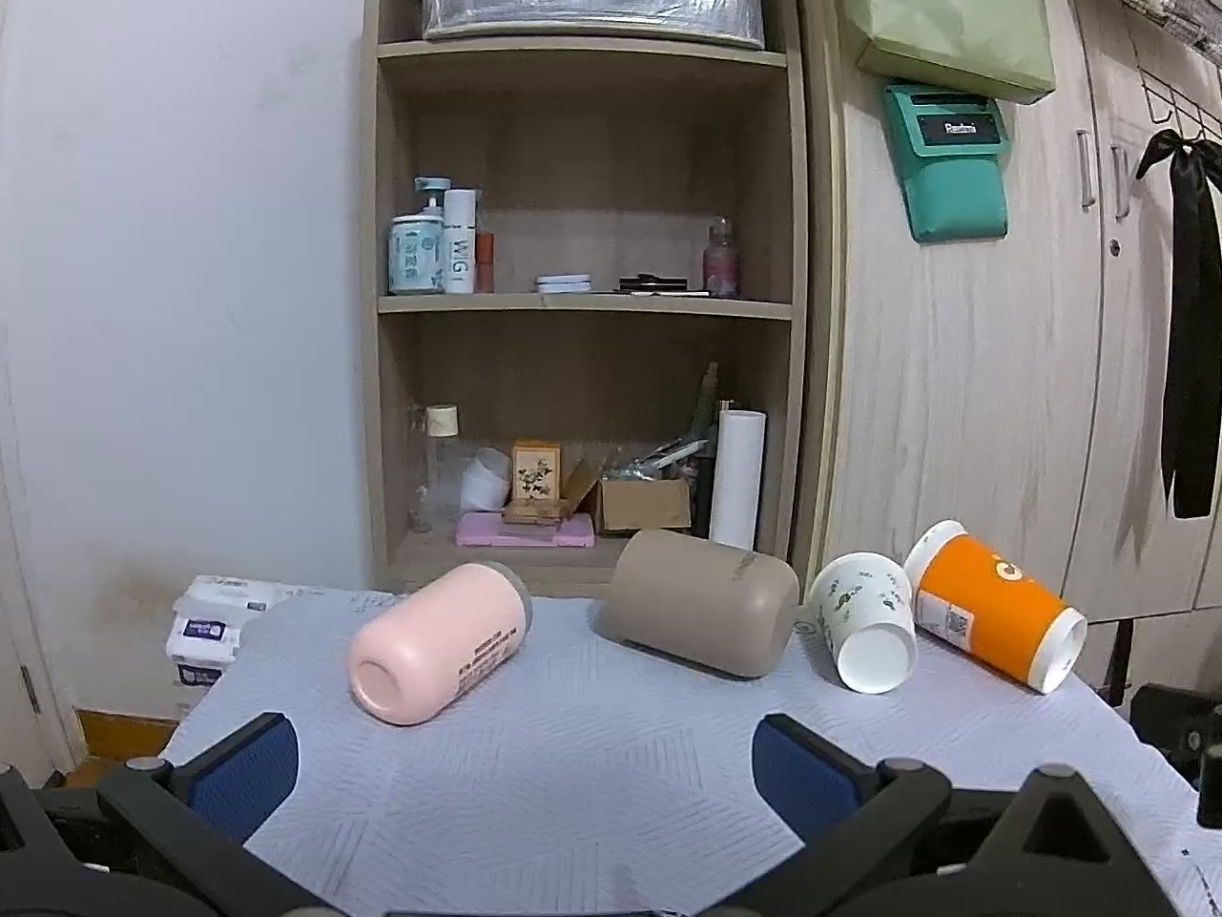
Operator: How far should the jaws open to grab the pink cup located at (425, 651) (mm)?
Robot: 58 mm
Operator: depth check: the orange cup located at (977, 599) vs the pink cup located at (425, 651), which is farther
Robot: the orange cup
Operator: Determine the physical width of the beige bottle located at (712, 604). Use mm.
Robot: 72 mm
